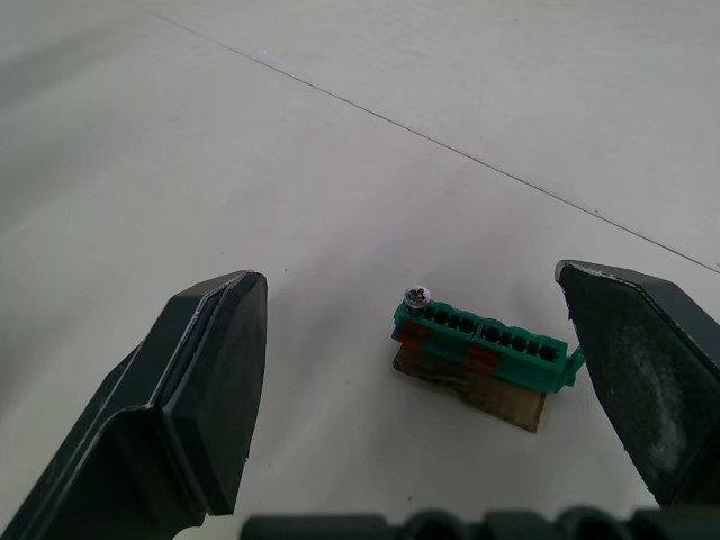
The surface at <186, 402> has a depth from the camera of 5.8 cm.
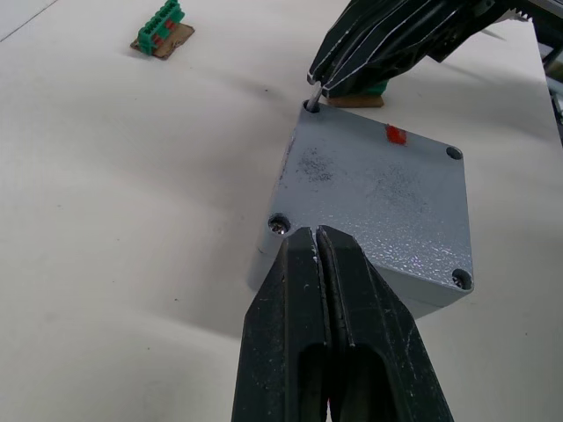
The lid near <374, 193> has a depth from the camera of 13.2 cm.
